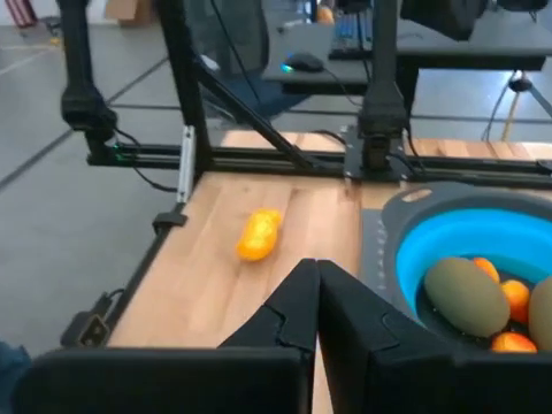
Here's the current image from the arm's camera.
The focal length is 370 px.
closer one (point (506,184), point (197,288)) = Point (197,288).
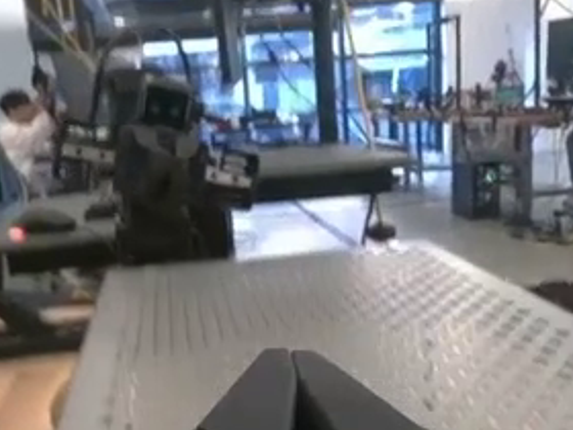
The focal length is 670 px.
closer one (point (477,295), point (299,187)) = Point (477,295).
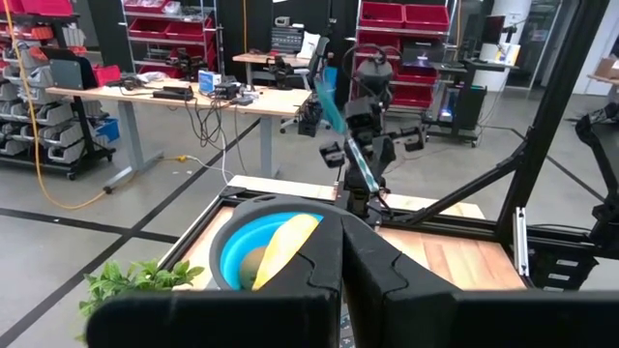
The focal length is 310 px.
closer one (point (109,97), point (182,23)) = Point (109,97).
